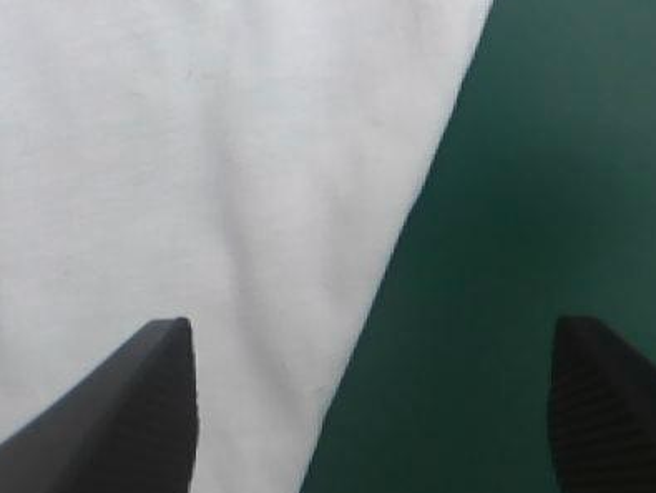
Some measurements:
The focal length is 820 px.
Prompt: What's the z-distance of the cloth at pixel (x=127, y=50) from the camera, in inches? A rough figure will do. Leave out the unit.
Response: 7

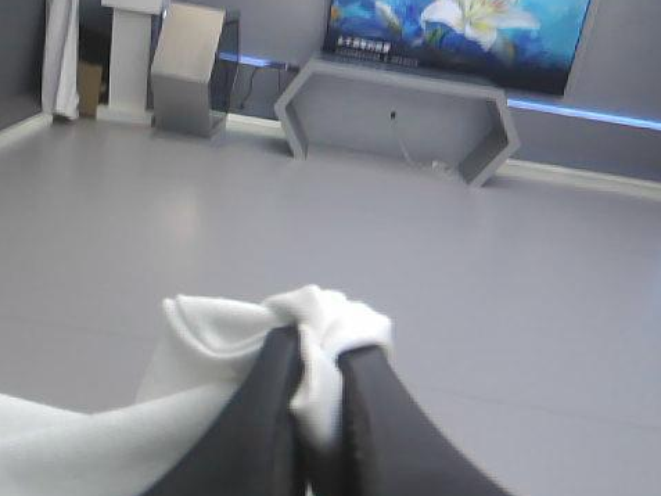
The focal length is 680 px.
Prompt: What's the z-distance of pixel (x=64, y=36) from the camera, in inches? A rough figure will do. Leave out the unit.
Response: 195

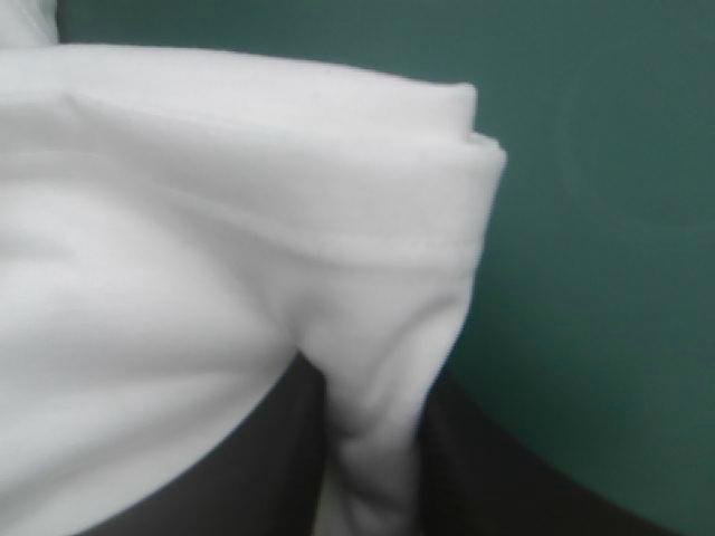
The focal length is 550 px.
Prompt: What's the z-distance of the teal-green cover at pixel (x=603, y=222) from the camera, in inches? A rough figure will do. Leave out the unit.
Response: 6

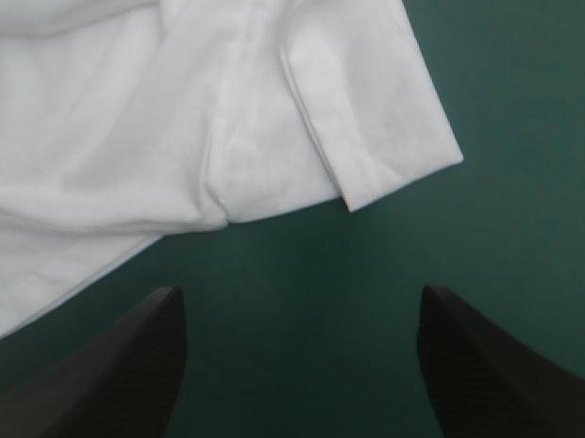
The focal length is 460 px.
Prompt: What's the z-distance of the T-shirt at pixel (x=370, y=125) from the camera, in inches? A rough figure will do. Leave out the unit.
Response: 10

